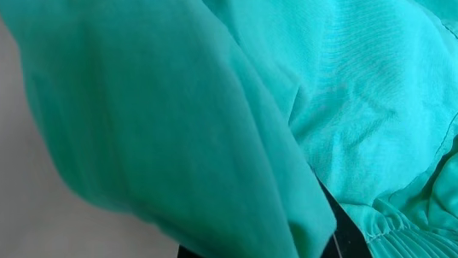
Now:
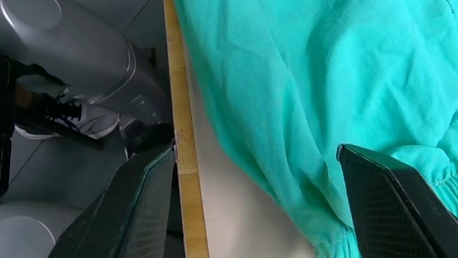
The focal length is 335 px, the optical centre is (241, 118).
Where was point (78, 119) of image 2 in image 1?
out of view
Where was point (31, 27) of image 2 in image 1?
out of view
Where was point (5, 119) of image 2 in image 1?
out of view
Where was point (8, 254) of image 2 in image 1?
out of view
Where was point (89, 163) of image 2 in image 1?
out of view
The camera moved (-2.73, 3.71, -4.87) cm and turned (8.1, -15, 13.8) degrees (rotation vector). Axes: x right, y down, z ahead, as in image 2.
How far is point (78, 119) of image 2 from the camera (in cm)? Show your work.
In image 1: out of view, so can't triangulate
Depth by eye ≈ 84.4 cm
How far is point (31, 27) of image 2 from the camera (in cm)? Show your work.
In image 1: out of view, so can't triangulate
Depth by eye ≈ 31.9 cm
